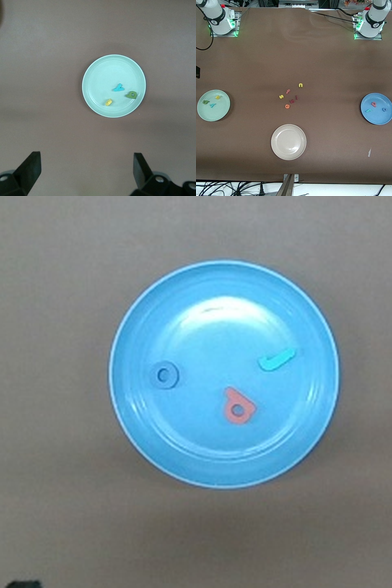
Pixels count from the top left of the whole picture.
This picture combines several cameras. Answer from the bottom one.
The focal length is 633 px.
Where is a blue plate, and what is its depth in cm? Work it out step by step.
Pixel: (210, 307)
Endpoints: (109, 375), (339, 375)
Size in the image = 339 - 109 = 230 px
True size: about 19.6 cm
Distance = focal length * true size / size in the image = 633 * 19.6 / 230 = 53.9 cm
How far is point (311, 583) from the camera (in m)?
0.580
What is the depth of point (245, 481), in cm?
54.8
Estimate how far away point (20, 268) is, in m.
0.550
